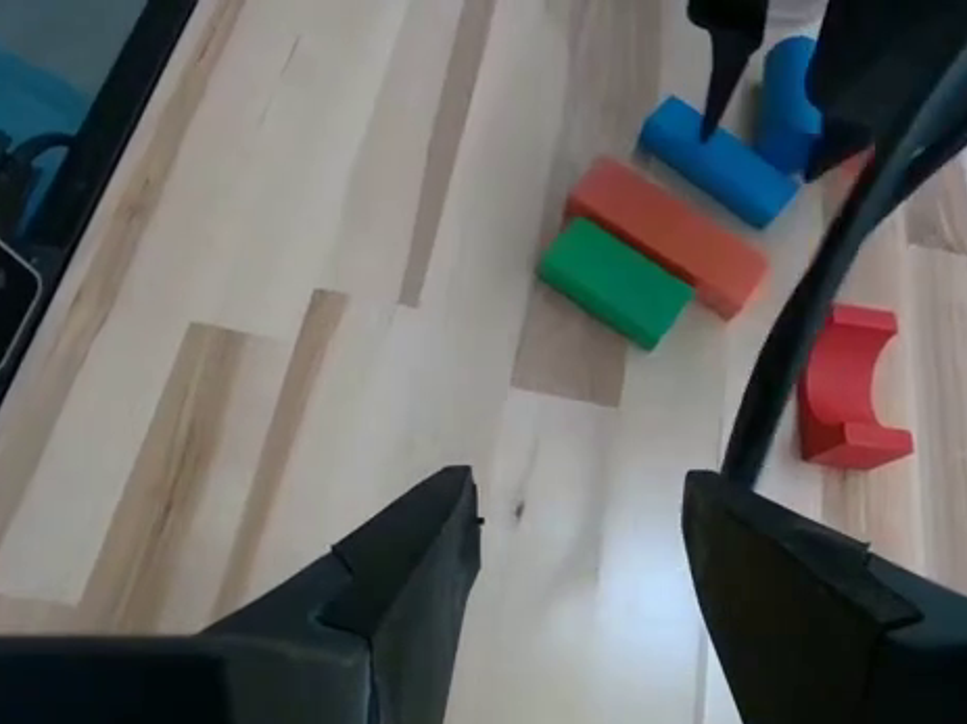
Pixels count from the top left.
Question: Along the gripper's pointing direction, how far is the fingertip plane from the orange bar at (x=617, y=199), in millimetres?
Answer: Estimated 210 millimetres.

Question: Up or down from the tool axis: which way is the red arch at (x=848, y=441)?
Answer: You'd move down.

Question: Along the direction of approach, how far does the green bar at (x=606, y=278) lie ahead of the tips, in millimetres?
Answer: Close to 184 millimetres.

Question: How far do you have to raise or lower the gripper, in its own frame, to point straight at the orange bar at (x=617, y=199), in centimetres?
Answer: You'd move 2.5 centimetres up.

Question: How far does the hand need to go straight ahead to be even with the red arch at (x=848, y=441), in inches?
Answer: Roughly 5.2 inches.

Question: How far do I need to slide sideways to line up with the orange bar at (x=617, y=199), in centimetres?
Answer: Approximately 3.2 centimetres right.

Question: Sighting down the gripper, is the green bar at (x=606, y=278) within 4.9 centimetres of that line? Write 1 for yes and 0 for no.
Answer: 1

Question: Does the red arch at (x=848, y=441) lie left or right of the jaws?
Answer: Right, I think.

